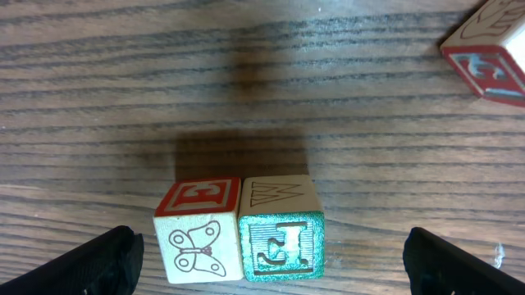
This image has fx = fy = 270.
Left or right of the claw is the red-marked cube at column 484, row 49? right
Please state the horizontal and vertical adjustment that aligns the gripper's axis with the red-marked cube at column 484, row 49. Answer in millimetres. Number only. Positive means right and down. 69, -64
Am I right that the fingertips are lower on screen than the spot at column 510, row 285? no
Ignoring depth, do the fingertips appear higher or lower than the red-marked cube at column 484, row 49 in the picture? lower
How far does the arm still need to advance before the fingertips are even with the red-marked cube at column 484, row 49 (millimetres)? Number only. 16
